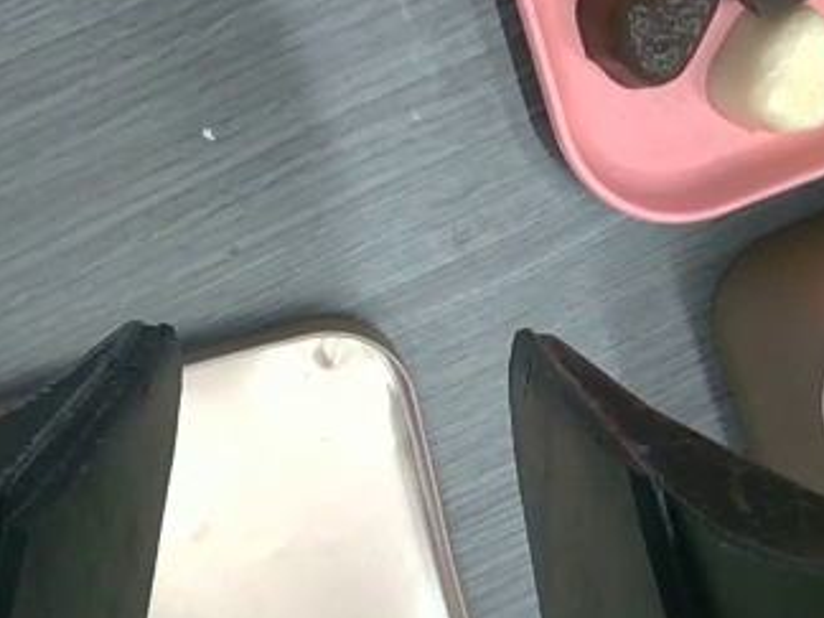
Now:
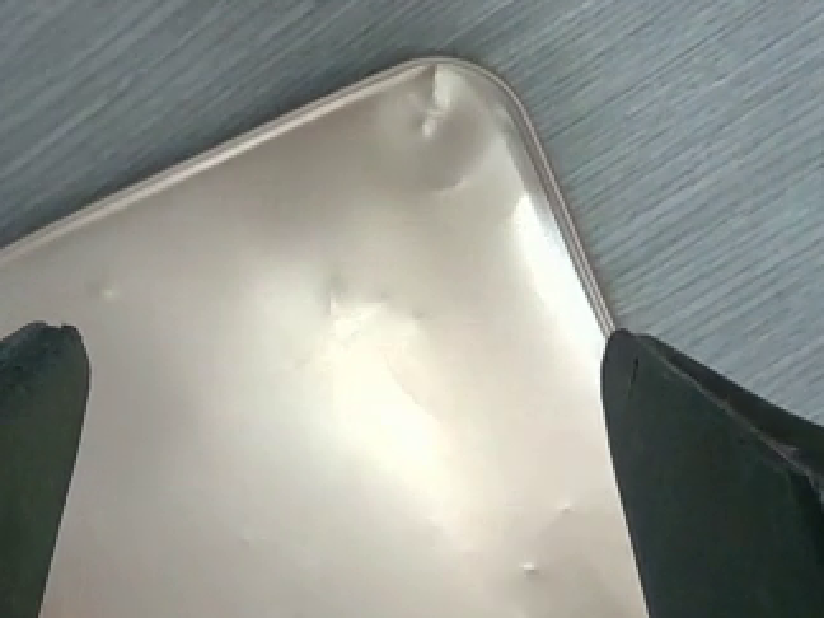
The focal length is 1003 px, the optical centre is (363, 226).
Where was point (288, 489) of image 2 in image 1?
out of view
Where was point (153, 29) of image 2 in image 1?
[61, 252]
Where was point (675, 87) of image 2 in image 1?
hidden
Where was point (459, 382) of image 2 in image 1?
[303, 604]
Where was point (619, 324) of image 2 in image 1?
[454, 561]
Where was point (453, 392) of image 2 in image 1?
[297, 612]
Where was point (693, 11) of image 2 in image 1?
[562, 309]
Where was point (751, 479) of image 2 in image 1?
on the gripper
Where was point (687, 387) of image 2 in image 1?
on the gripper
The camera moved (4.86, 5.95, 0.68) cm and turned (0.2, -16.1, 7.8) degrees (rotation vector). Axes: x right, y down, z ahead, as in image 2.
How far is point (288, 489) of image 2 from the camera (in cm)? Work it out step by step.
Same point in image 1: out of view, so can't triangulate
Estimated depth ≈ 26.6 cm
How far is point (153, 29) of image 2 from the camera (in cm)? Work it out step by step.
Same point in image 1: (61, 252)
Lens distortion: small
With the camera's turn undone = (61, 252) rotated by (-0.2, 16.1, -7.8) degrees = (357, 275)
Parallax in y = 275 − 29 = 246 px
Pixels from centre = 275 − 226 = 49 px
Depth = (focal length × move down − pixels from centre × move ahead) ÷ parallax = (1003 × 5.95 − 49 × 0.68) ÷ 246 = (5967.85 − 33.32) ÷ 246 = 5934.53 ÷ 246 = 24.1 cm
